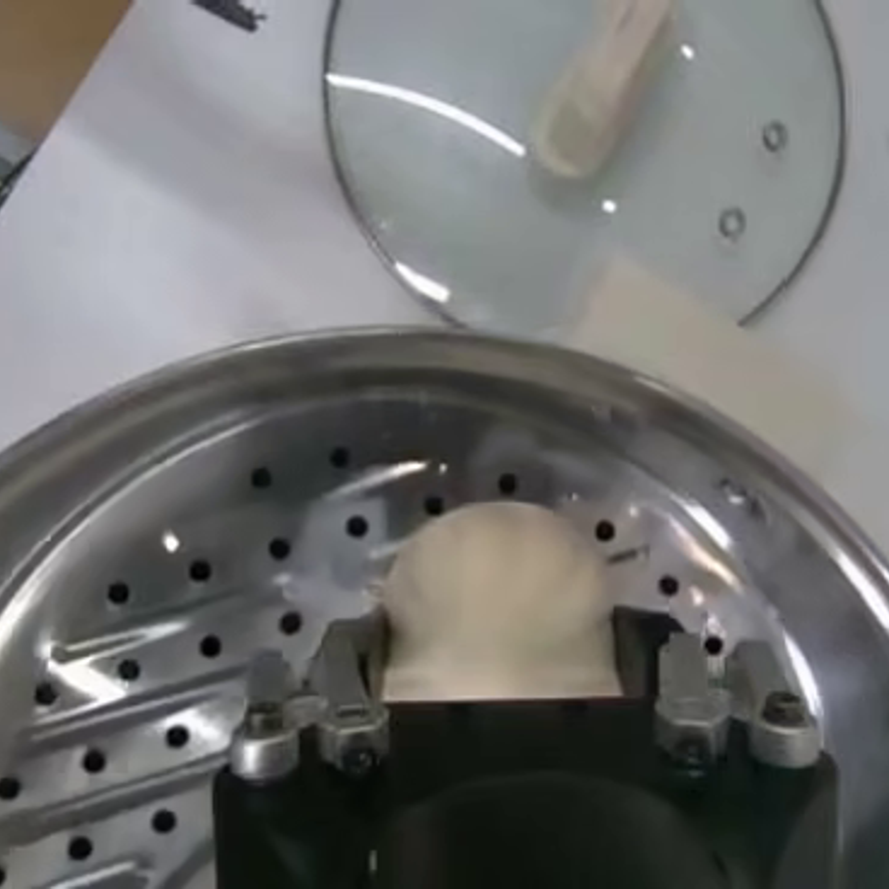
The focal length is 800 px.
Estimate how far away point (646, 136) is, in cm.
43.0
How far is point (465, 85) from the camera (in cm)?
42.1
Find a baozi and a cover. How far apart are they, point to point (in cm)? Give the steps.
Baozi: pixel (489, 580), depth ≈ 23.0 cm
Cover: pixel (428, 146), depth ≈ 41.6 cm
Gap in the image plane ≈ 19.9 cm
Depth gap = 41.6 − 23.0 = 18.6 cm
Total distance = √(gap in the image plane² + depth gap²) = √(19.9² + 18.6²) = 27.2 cm
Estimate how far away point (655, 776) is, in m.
0.145
